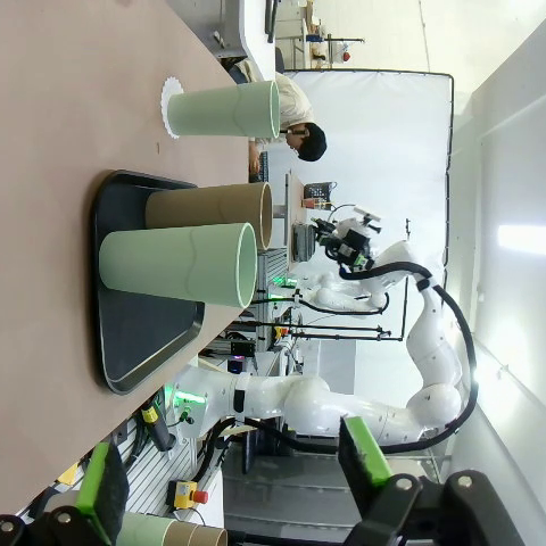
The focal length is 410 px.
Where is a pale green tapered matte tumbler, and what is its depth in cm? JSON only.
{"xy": [205, 264], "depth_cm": 37.0}
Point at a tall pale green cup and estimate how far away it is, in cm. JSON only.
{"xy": [238, 110], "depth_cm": 53.5}
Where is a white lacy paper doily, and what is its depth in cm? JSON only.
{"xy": [172, 88], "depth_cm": 57.1}
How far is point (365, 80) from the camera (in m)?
3.047
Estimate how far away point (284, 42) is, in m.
3.508
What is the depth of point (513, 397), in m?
2.694
